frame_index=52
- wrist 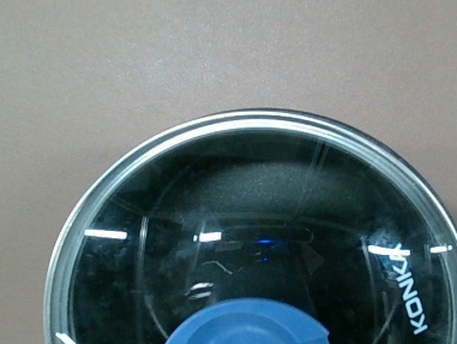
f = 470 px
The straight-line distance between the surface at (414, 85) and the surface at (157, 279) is 16.9 centimetres.
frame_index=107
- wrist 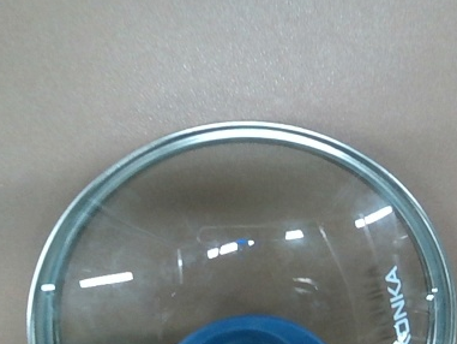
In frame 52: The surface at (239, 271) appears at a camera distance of 19.1 centimetres.
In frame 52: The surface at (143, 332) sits 20.2 centimetres from the camera.
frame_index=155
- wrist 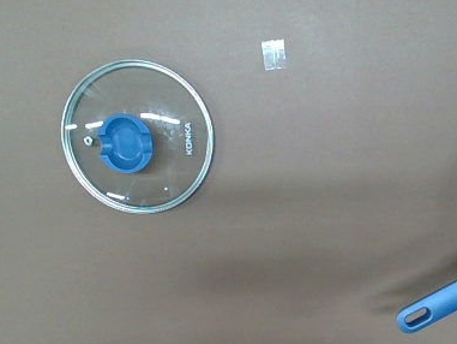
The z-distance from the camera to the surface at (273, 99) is 52.9 centimetres.
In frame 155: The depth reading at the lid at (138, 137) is 50.2 centimetres.
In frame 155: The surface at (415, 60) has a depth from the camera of 50.7 centimetres.
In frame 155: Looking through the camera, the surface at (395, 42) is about 50.7 centimetres away.
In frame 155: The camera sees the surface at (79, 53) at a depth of 54.5 centimetres.
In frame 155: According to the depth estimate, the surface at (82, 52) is 54.5 centimetres from the camera.
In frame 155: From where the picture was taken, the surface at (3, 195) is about 57.9 centimetres away.
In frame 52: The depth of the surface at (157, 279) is 20.1 centimetres.
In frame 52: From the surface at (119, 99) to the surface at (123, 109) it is 0.6 centimetres.
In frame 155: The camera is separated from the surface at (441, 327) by 54.5 centimetres.
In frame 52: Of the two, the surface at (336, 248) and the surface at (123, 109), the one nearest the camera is the surface at (336, 248).
